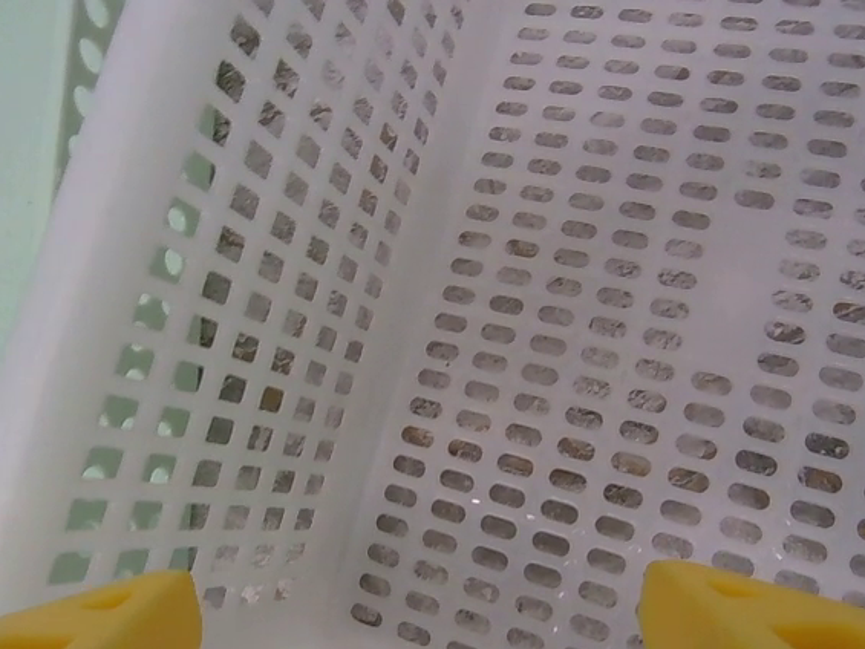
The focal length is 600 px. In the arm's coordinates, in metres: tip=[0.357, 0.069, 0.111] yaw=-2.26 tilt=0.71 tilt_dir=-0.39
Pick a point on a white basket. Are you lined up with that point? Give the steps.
White basket: at (463, 313)
Where the gripper would land if lowered vertically: (492, 552)
Error right in the image ≈ -0.005 m
Error up in the image ≈ 0.074 m
Image right, in the arm's axes = (cos(yaw), sin(yaw)) = (cos(-2.26), sin(-2.26)) = (-0.636, -0.772)
Image up, in the arm's axes = (-sin(yaw), cos(yaw)) = (0.772, -0.636)
Move = error right * image right + error up * image up = -0.005 * (-0.636, -0.772) + 0.074 * (0.772, -0.636) = (0.060, -0.043) m
New position = tip + move = (0.357, 0.069) + (0.060, -0.043) = (0.417, 0.026) m
Length of the move = sqrt(0.060^2 + (-0.043)^2) = 0.074 m
Lined up (within 0.02 m)? 0.074 >= 0.02, so no
